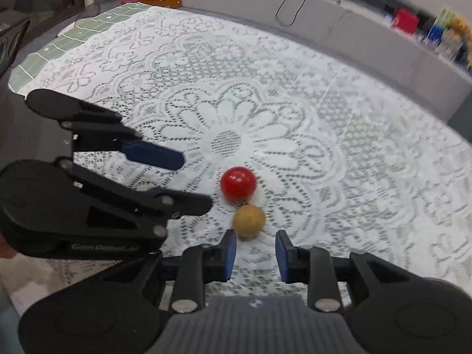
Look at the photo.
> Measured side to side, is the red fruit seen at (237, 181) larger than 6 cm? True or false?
false
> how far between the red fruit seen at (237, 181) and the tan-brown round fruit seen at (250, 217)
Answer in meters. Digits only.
0.034
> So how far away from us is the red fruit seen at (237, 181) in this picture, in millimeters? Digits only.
205
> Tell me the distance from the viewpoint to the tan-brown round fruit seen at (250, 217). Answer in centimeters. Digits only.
18.9
